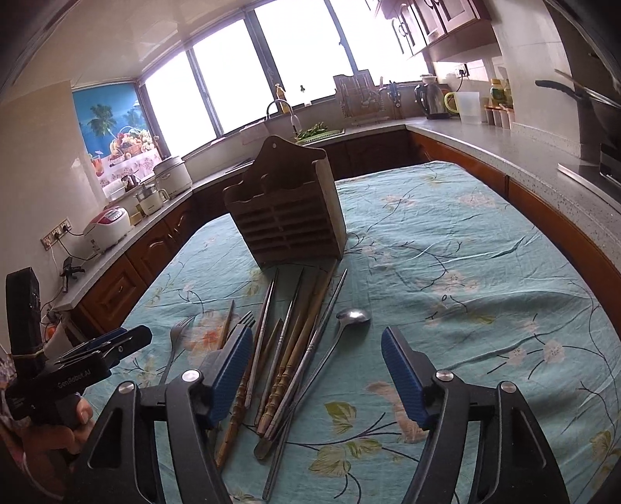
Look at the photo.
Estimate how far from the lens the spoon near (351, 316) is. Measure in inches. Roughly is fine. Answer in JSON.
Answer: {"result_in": 8}
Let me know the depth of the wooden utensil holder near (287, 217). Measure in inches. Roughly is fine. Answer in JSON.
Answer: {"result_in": 11}
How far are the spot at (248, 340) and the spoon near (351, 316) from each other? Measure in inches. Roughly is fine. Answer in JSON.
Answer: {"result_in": 5}
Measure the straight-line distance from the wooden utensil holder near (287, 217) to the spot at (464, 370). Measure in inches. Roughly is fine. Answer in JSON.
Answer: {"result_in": 10}
